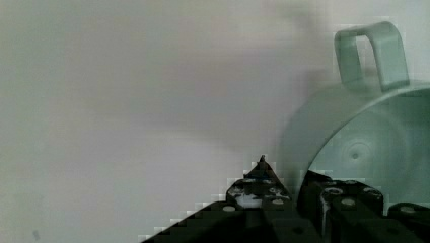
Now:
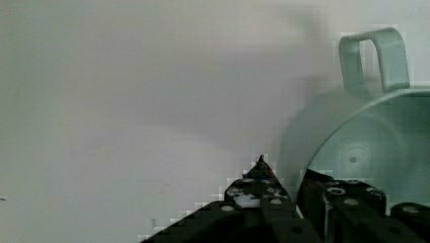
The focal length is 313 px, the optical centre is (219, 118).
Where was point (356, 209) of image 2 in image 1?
on the gripper
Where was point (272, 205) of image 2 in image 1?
on the gripper
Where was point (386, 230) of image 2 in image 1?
on the gripper
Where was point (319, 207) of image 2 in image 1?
on the gripper
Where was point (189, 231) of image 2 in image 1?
on the gripper
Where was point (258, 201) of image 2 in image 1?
on the gripper
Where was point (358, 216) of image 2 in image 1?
on the gripper
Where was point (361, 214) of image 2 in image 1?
on the gripper
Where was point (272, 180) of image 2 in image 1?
on the gripper
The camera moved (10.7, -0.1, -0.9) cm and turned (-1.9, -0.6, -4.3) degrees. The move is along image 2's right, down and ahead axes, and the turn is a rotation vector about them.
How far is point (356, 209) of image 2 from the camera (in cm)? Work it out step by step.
Same point in image 1: it moves with the camera, so can't triangulate
Estimated depth ≈ 11.1 cm
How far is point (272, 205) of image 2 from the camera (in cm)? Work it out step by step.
Same point in image 1: it moves with the camera, so can't triangulate
Estimated depth ≈ 11.1 cm
